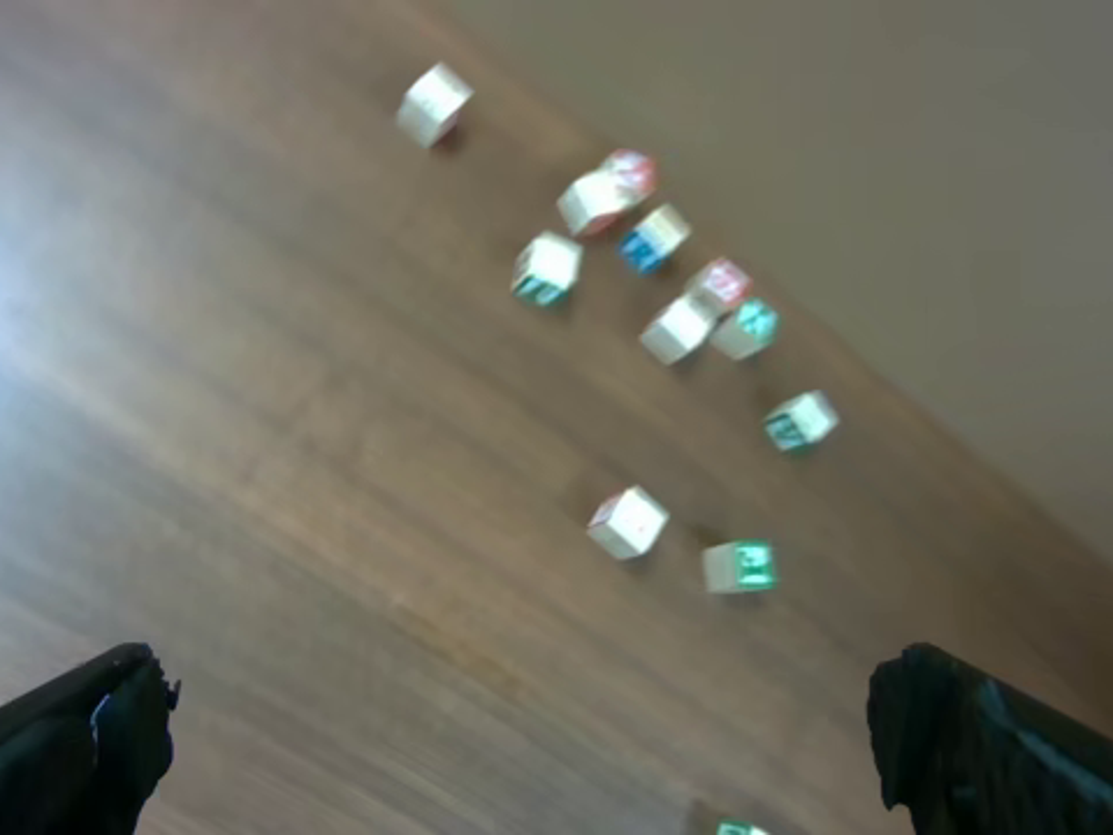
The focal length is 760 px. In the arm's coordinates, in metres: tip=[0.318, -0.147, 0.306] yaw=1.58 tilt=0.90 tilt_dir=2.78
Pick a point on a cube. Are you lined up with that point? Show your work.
Cube: at (631, 518)
Where the gripper would land if lowered straight down: (250, 697)
Error right in the image ≈ 0.204 m
Error up in the image ≈ 0.107 m
Image right, in the arm's axes = (cos(yaw), sin(yaw)) = (cos(1.58), sin(1.58)) = (-0.009, 1.000)
Image up, in the arm's axes = (-sin(yaw), cos(yaw)) = (-1.000, -0.009)
Move = error right × image right + error up × image up = 0.204 × (-0.009, 1.000) + 0.107 × (-1.000, -0.009) = (-0.109, 0.203) m
New position = tip + move = (0.318, -0.147) + (-0.109, 0.203) = (0.209, 0.056) m
Distance to move = √((-0.109)² + 0.203²) = 0.230 m
Lined up (within 0.02 m)? 0.230 ≥ 0.02, so no
